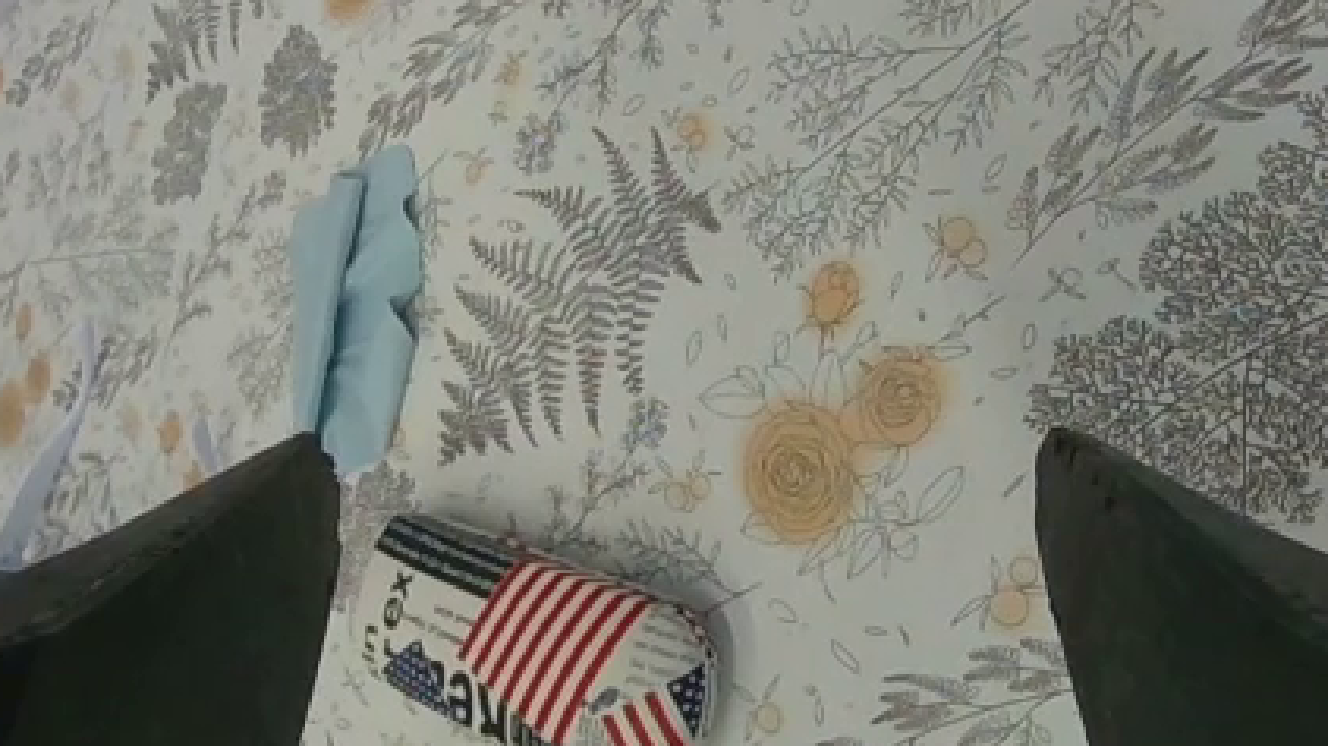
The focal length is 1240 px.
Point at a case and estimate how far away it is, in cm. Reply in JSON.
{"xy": [549, 649], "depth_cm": 39.2}
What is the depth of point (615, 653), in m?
0.380
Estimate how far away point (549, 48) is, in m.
0.468
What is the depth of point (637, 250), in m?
0.433
